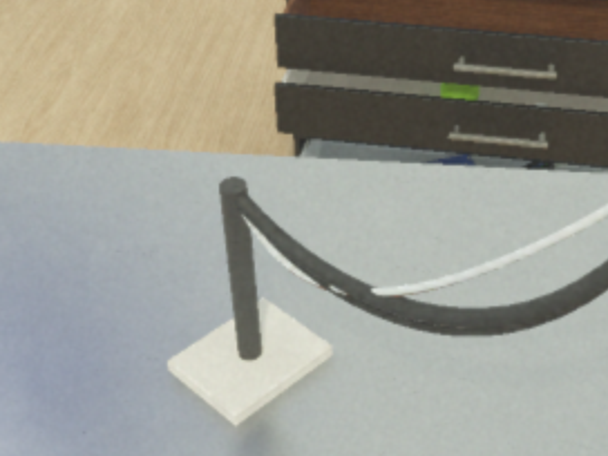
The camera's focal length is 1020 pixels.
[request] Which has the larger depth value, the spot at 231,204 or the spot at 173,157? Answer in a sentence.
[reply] The spot at 173,157, it's more distant.
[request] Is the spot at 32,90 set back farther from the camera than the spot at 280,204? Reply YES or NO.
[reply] YES
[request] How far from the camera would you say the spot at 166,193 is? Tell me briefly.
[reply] 108.9 centimetres.
